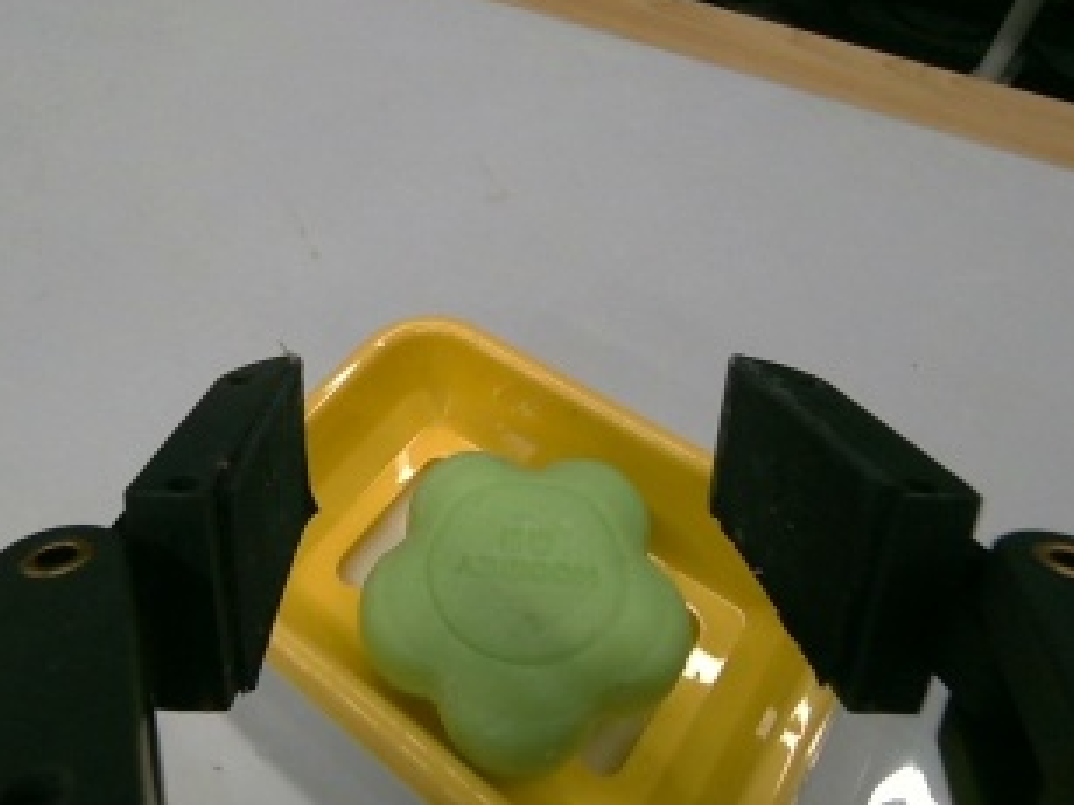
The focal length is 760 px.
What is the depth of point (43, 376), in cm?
24.6
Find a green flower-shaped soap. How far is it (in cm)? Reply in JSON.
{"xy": [523, 610], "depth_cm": 14.1}
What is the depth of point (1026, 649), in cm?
6.0
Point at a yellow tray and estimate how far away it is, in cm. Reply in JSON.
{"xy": [435, 393], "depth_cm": 20.8}
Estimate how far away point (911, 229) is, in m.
0.26
